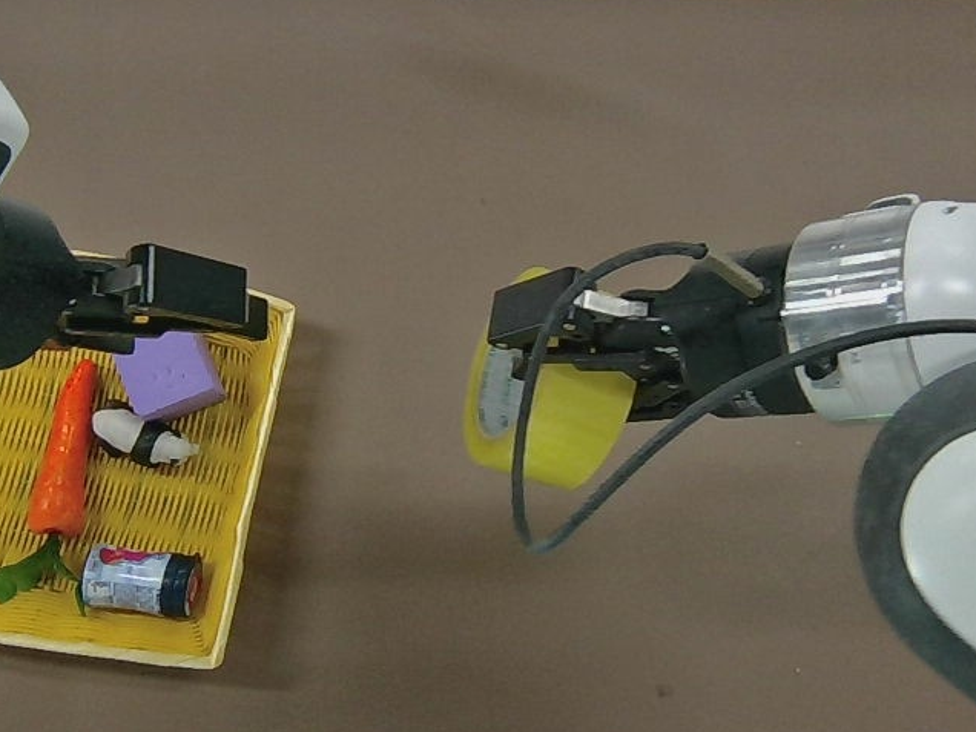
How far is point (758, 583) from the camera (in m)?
0.860
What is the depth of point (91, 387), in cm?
85.3
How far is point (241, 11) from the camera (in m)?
0.925
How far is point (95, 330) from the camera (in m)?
0.481
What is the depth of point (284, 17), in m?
0.924
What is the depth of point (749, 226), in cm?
90.0
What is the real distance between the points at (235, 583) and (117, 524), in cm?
12.3
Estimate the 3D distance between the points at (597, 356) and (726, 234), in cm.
44.2
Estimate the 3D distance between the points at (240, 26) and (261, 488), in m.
0.410
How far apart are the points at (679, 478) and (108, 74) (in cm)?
60.5
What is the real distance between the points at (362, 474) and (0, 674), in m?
0.324
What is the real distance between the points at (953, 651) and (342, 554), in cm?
61.6
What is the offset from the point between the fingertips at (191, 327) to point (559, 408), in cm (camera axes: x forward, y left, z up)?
-3.7, -19.7, -4.4
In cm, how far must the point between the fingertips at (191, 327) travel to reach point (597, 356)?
22.4
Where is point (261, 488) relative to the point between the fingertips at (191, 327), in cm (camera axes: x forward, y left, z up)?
27.0, 1.9, -11.1
